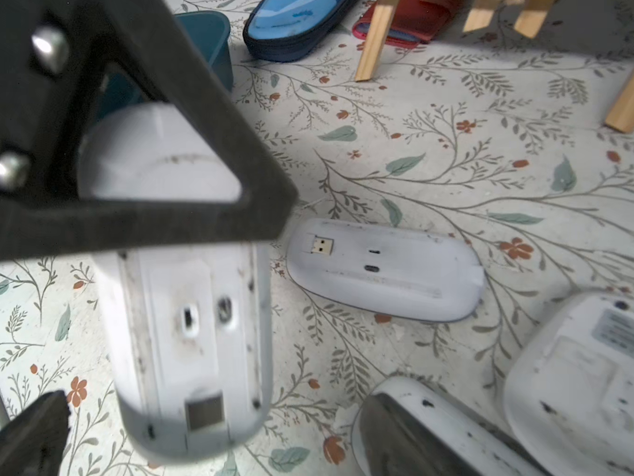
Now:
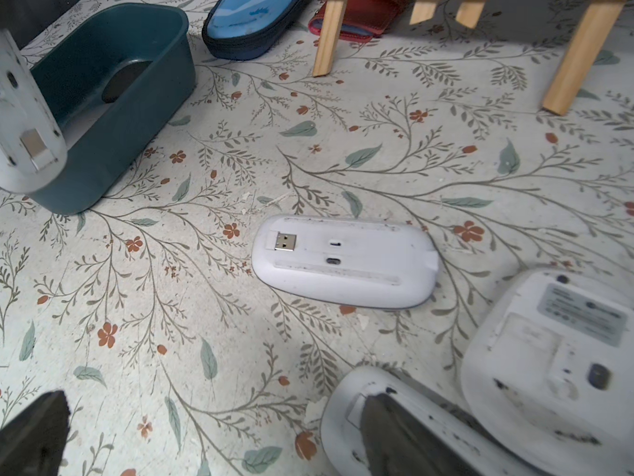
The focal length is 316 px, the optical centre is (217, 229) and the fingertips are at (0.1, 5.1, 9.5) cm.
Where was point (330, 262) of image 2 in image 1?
[368, 269]
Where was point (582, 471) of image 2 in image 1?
out of view
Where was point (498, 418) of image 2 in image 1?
[543, 443]
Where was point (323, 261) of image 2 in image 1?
[361, 268]
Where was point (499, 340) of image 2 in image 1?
[547, 363]
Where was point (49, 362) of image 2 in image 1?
[83, 345]
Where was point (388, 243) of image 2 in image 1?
[430, 255]
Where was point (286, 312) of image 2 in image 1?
[319, 316]
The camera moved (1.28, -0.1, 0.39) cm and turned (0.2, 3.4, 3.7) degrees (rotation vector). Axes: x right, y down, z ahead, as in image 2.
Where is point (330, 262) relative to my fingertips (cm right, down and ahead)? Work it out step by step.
Match in image 1: (368, 269)
Lens distortion: small
With the camera's turn undone = (368, 269) rotated by (-0.2, -3.4, -3.7) degrees = (348, 260)
Parallax in x = 348 - 330 = 18 px
Pixels from centre = 348 - 217 = 131 px
Depth = (focal length * move right - pixels from centre * move ahead) / parallax = (316 * 1.28 - 131 * 0.39) / 18 = (404.48 - 51.09) / 18 = 353.39 / 18 = 19.6 cm
Right of the camera = (x - centre x) * depth / focal length = (330 - 217) * 19.6 / 316 = 7.0 cm
Down from the camera = (y - centre y) * depth / focal length = (262 - 229) * 19.6 / 316 = 2.0 cm
Offset = (right, down, depth) - fingertips = (7.0, 2.0, 19.6) - (0.1, 5.1, 9.5) = (6.9, -3.1, 10.1) cm
Between the fingers? no
